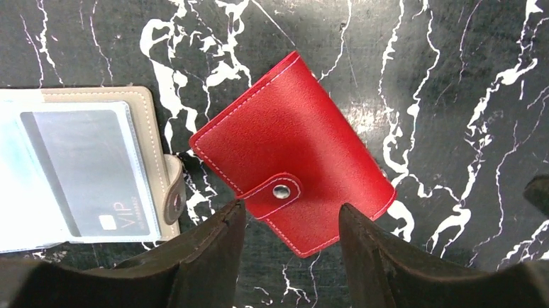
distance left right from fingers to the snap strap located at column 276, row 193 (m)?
0.008 m to the left
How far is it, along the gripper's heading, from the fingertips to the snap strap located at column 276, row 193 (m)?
0.020 m
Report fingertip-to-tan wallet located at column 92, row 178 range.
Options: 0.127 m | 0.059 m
0.127 m
